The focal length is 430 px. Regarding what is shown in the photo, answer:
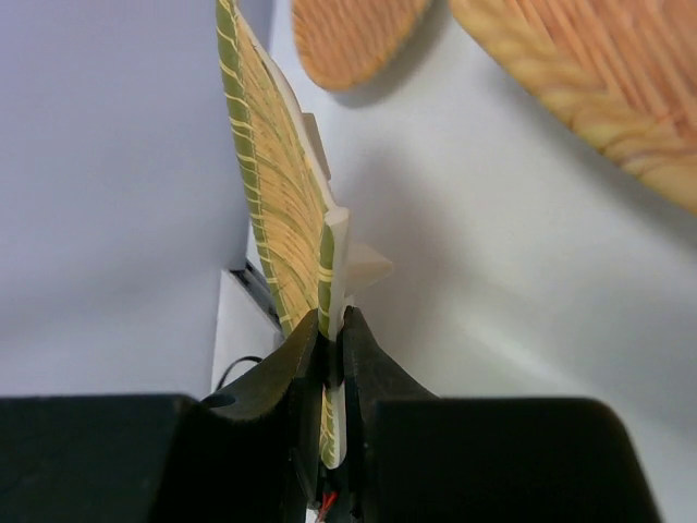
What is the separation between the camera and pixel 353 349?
107mm

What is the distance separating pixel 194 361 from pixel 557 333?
0.50m

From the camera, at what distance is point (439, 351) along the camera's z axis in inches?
8.65

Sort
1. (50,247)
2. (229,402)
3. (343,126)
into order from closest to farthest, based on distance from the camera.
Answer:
(229,402)
(343,126)
(50,247)

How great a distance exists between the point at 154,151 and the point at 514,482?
1.648ft

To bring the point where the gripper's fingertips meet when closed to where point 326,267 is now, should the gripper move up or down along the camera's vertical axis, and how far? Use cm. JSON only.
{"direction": "up", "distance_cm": 1.8}

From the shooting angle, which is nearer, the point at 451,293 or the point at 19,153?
the point at 451,293

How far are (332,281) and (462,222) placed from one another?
11.1 centimetres

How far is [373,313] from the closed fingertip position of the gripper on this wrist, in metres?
0.12

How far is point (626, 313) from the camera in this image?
0.14 m

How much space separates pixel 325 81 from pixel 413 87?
0.209ft

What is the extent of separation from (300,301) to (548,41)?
14.1cm

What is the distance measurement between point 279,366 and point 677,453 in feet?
0.41

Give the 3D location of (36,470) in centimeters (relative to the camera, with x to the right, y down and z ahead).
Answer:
(-2.3, 1.5, 3.1)

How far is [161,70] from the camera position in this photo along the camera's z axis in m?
0.44

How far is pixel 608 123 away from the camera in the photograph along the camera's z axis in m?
0.12

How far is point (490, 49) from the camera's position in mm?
143

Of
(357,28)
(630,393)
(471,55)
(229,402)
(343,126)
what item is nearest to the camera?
(229,402)

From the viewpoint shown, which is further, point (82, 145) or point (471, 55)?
point (82, 145)

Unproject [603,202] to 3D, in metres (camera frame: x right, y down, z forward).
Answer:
(0.089, -0.022, 0.149)

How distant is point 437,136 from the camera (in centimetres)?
22.1

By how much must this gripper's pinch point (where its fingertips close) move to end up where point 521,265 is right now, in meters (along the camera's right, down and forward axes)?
(0.076, -0.019, 0.029)

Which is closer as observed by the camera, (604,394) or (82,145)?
(604,394)

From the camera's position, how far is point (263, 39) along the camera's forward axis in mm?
461

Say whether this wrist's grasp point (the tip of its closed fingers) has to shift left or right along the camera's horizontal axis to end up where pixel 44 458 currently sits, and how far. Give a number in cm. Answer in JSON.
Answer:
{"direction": "left", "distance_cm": 1.7}

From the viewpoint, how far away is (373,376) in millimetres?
89

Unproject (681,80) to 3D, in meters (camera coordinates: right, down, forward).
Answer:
(0.089, -0.049, 0.114)
